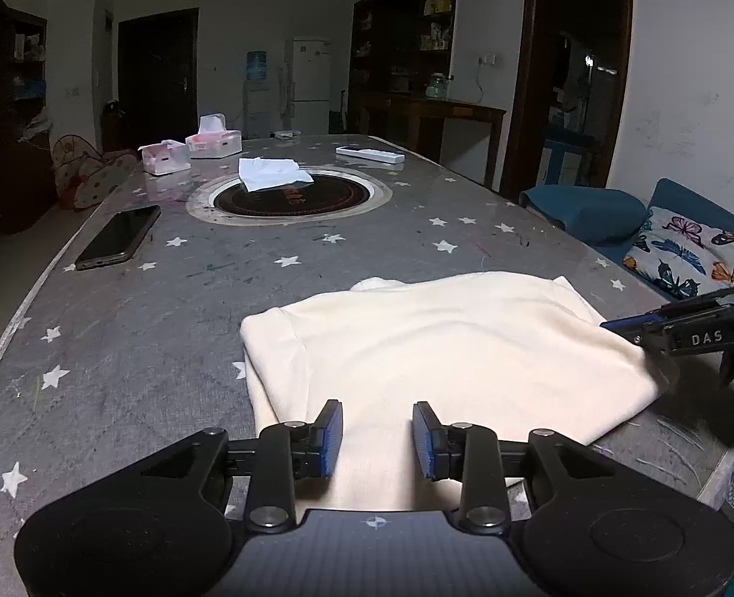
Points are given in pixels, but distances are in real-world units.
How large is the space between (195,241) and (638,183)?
2023mm

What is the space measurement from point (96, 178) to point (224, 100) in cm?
213.1

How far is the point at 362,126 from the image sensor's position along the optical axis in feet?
8.920

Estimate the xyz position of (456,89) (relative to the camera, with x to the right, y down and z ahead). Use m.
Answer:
(0.733, -1.766, 2.711)

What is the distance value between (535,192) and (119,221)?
132.1cm

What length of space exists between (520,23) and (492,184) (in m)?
1.295

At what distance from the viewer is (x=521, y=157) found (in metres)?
2.373

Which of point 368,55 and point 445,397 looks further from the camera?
point 368,55

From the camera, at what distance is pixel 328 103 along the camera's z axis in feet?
13.826

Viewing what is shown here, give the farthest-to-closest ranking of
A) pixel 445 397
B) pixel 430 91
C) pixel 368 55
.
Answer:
pixel 368 55 → pixel 430 91 → pixel 445 397

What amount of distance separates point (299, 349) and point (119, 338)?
0.516 ft

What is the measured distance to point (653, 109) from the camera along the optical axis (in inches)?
50.10

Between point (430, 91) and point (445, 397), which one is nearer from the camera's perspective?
point (445, 397)

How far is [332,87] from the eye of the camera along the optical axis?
4295 mm

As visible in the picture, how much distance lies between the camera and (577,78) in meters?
2.873

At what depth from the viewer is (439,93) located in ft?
8.586

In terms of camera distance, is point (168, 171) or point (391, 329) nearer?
point (391, 329)

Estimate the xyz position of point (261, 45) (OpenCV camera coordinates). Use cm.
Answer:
(-135.4, -322.9, 380.5)

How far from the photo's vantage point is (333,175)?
0.644 meters

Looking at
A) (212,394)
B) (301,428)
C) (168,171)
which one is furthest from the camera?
(168,171)

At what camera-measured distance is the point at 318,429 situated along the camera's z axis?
109 millimetres

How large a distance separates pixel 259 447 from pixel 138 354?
19.5 cm

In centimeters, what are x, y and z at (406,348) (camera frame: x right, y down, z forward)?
(2.2, 2.8, 20.9)
